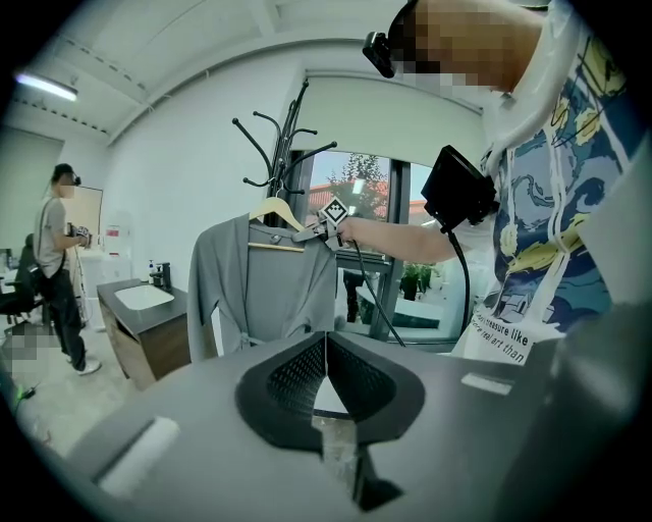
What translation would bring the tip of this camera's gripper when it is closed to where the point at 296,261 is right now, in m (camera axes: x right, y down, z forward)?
(-0.105, -0.046, 0.383)

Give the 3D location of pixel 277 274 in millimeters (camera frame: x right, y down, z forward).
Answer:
(-159, 51, 483)

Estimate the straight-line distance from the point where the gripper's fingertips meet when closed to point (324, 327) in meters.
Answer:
0.477

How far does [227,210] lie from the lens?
30.68 inches

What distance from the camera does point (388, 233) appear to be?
46.7 centimetres

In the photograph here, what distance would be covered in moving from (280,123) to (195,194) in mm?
718

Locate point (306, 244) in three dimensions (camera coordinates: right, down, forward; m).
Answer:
(-0.067, -0.049, 0.497)

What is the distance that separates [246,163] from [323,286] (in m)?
0.829

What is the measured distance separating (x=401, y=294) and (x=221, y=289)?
3.527ft

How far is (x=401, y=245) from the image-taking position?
0.456 meters

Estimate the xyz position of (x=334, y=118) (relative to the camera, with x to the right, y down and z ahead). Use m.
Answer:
(0.055, -0.972, 0.846)

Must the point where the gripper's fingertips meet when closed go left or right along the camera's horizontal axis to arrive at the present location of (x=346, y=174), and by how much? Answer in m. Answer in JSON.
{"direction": "right", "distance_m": 0.128}

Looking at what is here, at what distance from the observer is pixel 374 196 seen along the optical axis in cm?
95.0

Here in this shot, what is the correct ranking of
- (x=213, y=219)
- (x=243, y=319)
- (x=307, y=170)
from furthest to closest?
1. (x=307, y=170)
2. (x=213, y=219)
3. (x=243, y=319)

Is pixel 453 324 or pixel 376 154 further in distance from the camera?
pixel 453 324

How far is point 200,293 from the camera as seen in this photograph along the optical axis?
0.412m

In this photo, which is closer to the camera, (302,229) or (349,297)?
(302,229)

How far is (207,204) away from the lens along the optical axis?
2.602ft

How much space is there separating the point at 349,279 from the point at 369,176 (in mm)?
707

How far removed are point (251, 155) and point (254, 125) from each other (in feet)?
0.751

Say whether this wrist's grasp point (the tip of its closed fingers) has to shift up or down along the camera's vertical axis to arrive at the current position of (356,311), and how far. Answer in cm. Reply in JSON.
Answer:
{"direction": "down", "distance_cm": 31.1}

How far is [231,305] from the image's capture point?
43.3cm

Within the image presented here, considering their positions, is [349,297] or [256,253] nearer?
[256,253]

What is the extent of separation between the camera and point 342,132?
85.1 centimetres

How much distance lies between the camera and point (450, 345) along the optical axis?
99.3cm

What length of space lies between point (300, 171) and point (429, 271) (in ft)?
3.877

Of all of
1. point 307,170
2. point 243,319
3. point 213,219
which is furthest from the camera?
point 307,170
